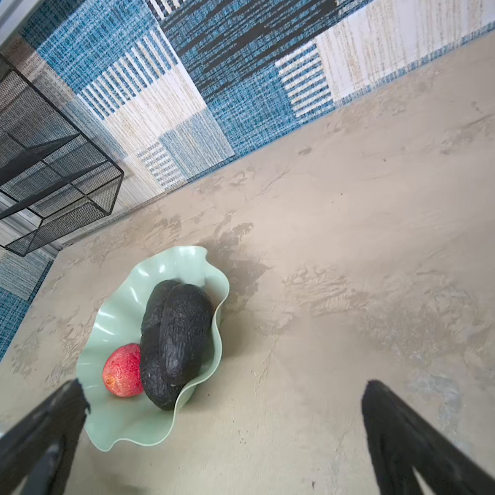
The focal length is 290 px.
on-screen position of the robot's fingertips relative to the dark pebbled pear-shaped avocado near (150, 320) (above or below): below
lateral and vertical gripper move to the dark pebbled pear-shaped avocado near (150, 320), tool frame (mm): 92 to the left, then 169 down
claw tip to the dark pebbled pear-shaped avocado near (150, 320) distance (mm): 298
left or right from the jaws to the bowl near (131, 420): left
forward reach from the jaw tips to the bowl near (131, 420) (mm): 136
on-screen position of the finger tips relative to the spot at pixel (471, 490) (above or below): above
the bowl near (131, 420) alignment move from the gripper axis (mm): 99 to the left, then 221 down
